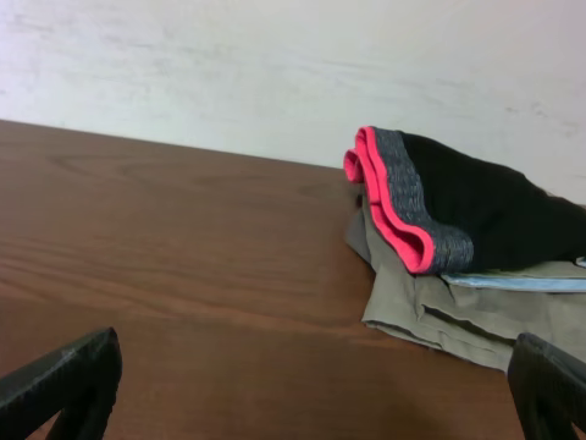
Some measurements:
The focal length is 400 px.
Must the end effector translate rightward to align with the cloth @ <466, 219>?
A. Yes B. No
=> A. Yes
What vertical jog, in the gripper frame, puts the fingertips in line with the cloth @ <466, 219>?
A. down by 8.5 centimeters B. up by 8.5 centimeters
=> A. down by 8.5 centimeters
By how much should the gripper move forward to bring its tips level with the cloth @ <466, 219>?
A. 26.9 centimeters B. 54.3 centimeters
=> A. 26.9 centimeters
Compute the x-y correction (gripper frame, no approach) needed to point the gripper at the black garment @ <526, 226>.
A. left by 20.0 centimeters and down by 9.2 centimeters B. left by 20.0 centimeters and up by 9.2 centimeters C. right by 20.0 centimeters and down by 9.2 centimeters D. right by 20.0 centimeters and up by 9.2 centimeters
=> C. right by 20.0 centimeters and down by 9.2 centimeters
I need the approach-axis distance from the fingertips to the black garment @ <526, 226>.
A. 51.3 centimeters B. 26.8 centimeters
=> B. 26.8 centimeters
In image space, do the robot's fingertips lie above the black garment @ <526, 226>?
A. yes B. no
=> B. no
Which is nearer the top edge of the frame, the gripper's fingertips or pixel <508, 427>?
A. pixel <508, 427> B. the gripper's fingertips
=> B. the gripper's fingertips
